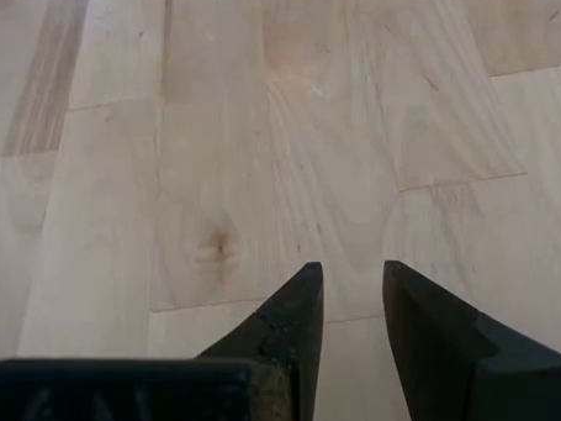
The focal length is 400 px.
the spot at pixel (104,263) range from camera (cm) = 15.2
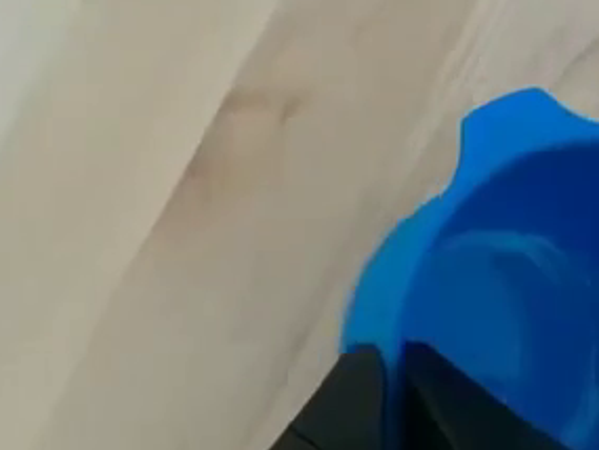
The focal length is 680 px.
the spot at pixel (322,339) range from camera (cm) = 15.9
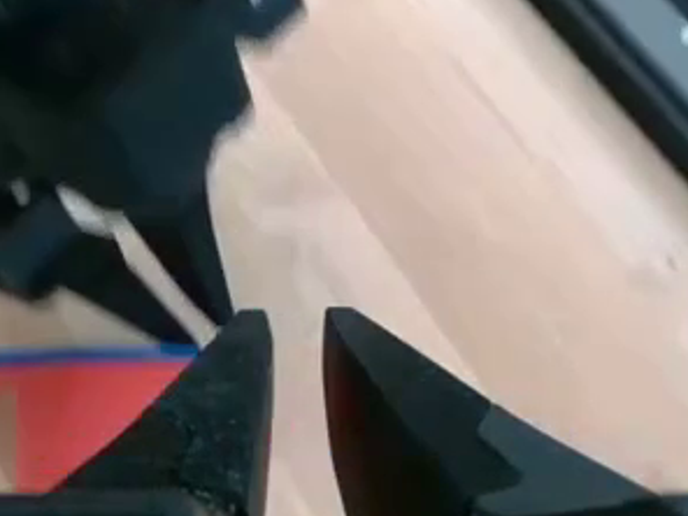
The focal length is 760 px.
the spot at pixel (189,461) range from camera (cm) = 6.2
